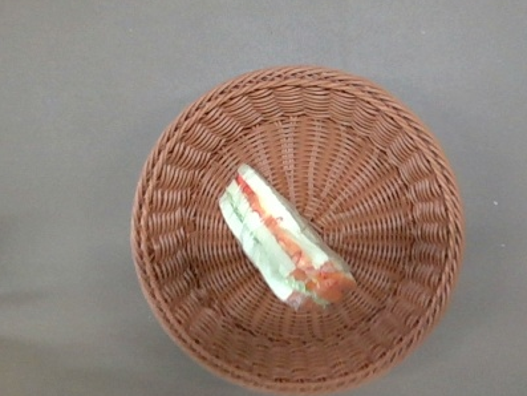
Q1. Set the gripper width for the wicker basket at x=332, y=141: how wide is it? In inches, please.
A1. Around 11.5 inches.

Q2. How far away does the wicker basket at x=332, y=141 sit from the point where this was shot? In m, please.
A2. Around 0.480 meters.

